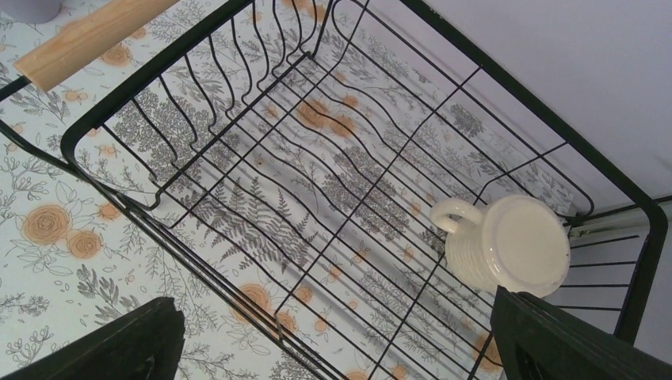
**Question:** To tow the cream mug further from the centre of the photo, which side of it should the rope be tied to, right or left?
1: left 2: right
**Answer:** 2

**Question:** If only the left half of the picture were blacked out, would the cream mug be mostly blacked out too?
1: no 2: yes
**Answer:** 1

